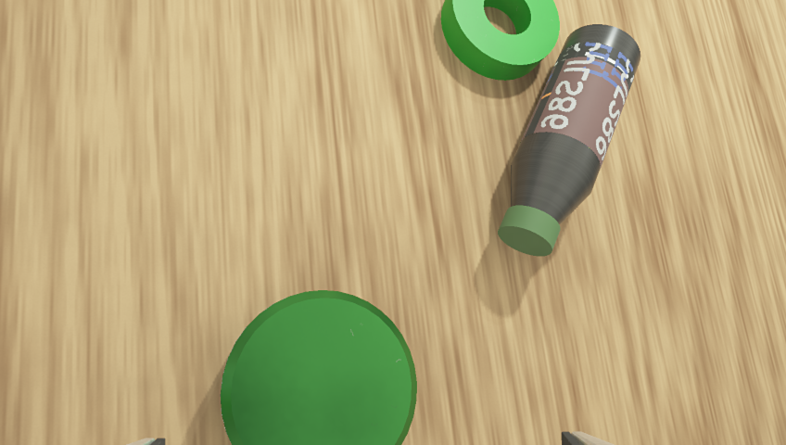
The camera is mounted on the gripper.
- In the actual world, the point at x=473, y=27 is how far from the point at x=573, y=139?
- ~9.2cm
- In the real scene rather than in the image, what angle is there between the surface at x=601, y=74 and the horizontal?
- ~11°
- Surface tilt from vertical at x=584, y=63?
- ~51°
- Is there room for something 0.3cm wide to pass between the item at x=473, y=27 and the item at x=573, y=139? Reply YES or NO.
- YES
